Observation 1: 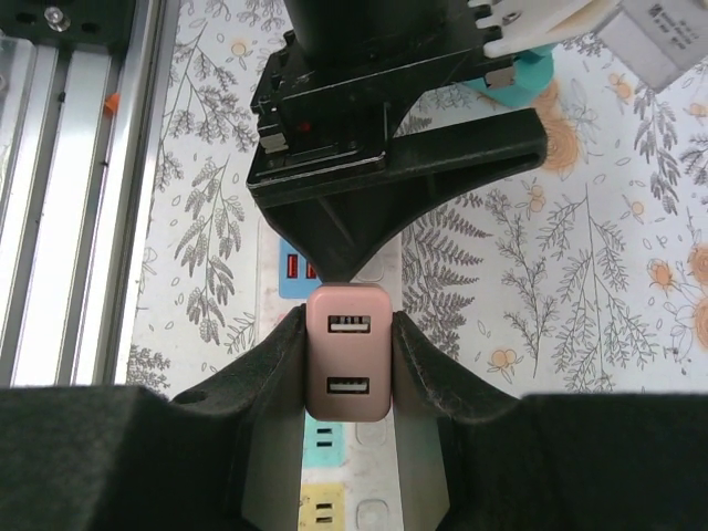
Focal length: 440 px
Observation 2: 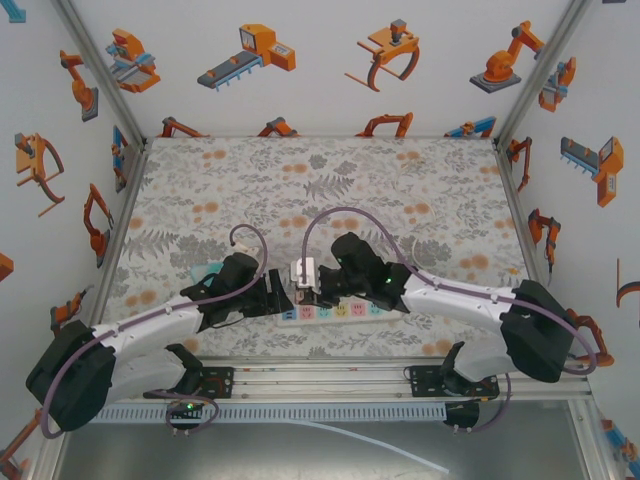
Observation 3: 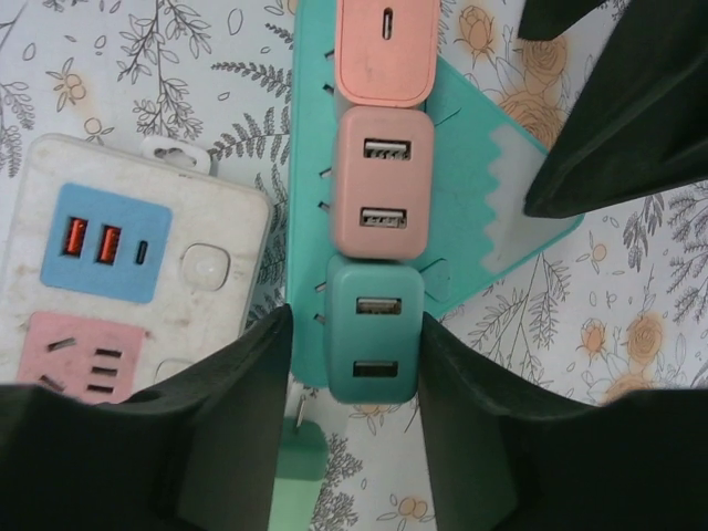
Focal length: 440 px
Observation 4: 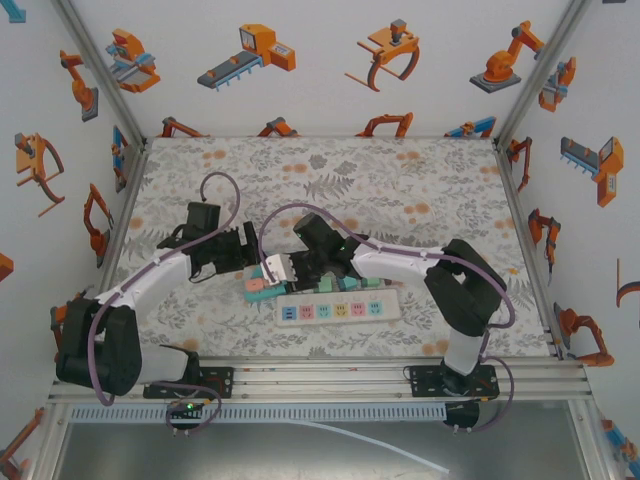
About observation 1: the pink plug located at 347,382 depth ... 12.6 centimetres
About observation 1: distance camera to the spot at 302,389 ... 9.1 centimetres
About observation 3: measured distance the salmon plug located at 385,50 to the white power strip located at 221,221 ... 7.8 centimetres
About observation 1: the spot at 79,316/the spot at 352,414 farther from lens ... the spot at 79,316
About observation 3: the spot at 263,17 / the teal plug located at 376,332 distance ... 13.8 centimetres
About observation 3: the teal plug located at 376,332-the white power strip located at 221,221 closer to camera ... the teal plug
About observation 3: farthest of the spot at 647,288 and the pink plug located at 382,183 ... the spot at 647,288
